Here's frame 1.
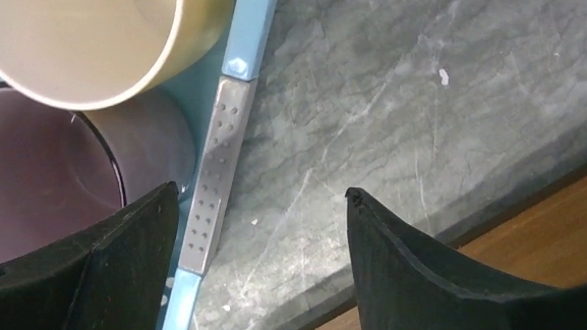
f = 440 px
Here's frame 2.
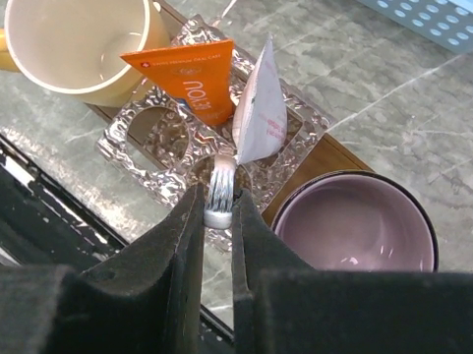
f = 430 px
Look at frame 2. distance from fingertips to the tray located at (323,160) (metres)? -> Around 0.178 m.
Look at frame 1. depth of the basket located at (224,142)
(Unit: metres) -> Around 0.156 m.
